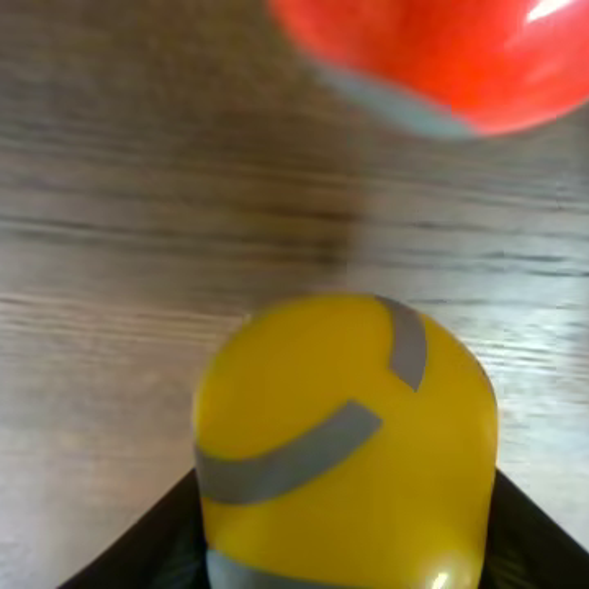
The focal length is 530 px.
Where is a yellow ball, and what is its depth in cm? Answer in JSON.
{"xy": [344, 406], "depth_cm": 7.2}
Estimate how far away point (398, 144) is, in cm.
11.5
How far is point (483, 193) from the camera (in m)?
0.124
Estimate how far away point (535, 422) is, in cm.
16.8
